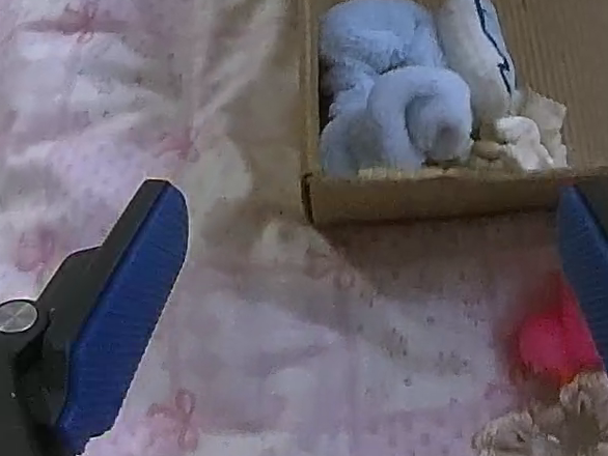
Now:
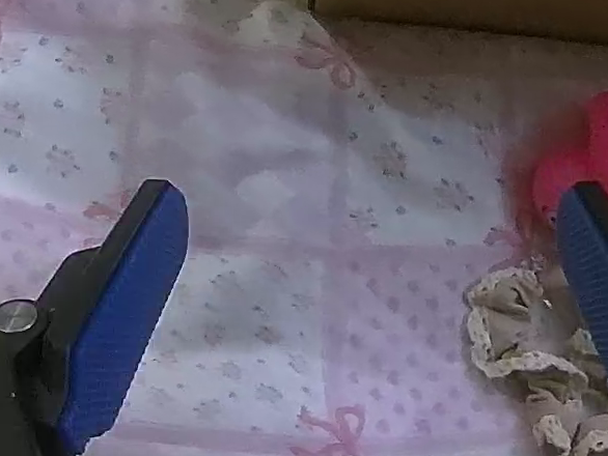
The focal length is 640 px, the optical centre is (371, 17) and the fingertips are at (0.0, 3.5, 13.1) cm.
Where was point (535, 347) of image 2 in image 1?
out of view
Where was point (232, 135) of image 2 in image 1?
[258, 339]
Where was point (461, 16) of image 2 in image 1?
[439, 212]
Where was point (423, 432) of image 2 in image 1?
out of view
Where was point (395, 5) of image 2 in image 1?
[378, 218]
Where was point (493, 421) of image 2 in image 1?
out of view
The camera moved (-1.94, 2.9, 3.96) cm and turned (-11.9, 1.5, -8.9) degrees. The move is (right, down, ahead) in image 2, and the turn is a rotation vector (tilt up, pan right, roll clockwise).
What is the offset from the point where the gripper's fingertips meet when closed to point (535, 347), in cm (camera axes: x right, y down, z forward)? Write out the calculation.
In image 1: out of view, so can't triangulate
Estimated depth ≈ 17.8 cm
Right of the camera ≈ 5.2 cm
Down from the camera ≈ 10.5 cm
Offset = (right, down, depth) − fingertips = (5.2, 10.5, 17.8) − (0.0, 3.5, 13.1) = (5.2, 7.0, 4.7) cm
Would closing now pinch that exact spot? no
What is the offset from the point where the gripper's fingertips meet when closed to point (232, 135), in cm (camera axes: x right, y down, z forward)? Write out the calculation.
In image 1: (258, 339)
Lens distortion: too large to triangulate
Estimated depth ≈ 19.5 cm
Right of the camera = (x − centre x) × depth / focal length = (232 − 371) × 19.5 / 640 = -4.2 cm
Down from the camera = (y − centre y) × depth / focal length = (135 − 17) × 19.5 / 640 = 3.6 cm
Offset = (right, down, depth) − fingertips = (-4.2, 3.6, 19.5) − (0.0, 3.5, 13.1) = (-4.2, 0.1, 6.4) cm
Would closing now pinch that exact spot? no
